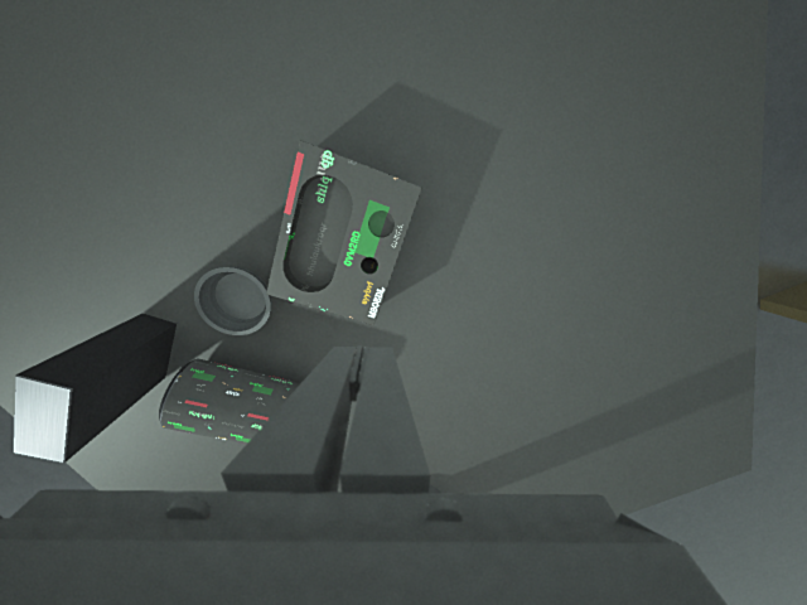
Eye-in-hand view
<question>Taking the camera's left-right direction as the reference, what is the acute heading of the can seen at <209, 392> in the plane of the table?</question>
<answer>20 degrees</answer>
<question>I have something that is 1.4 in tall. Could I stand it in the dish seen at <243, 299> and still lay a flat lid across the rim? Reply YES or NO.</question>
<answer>NO</answer>
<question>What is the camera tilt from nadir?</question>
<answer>20 degrees</answer>
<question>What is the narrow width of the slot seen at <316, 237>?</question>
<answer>1.6 in</answer>
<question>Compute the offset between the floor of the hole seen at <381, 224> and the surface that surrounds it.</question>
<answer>0.3 in</answer>
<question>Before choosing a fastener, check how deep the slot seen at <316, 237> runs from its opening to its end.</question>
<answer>0.7 in</answer>
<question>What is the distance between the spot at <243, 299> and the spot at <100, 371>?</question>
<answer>4.4 in</answer>
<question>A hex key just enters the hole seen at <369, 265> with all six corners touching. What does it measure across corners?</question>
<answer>0.6 in</answer>
